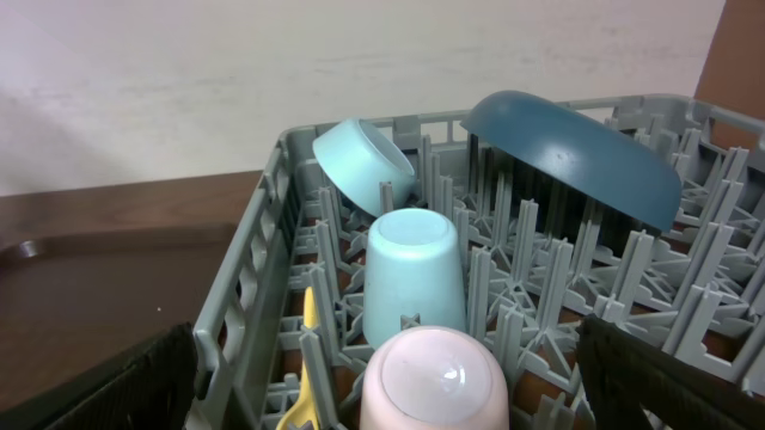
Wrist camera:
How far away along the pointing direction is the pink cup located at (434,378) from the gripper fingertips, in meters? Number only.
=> 0.040
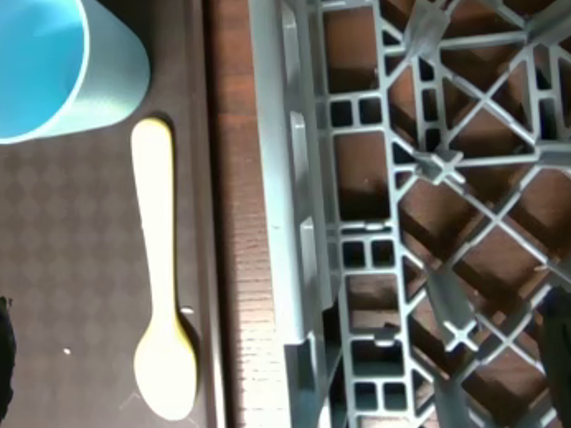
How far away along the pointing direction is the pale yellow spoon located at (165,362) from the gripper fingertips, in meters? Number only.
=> 0.135
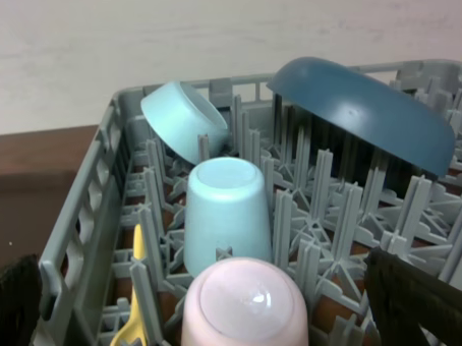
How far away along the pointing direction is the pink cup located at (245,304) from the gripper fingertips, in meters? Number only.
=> 0.039
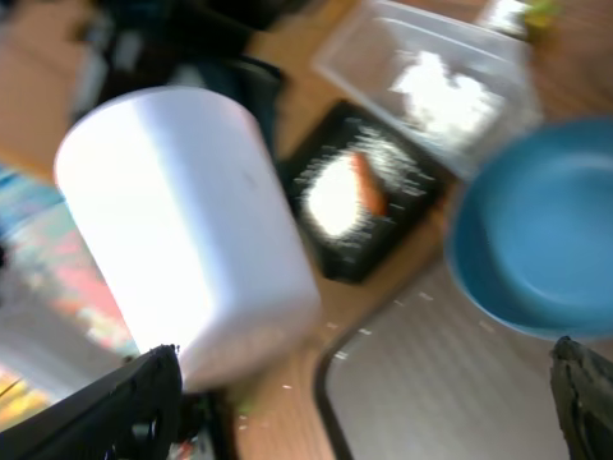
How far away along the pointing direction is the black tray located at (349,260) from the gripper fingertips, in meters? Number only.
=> 0.399
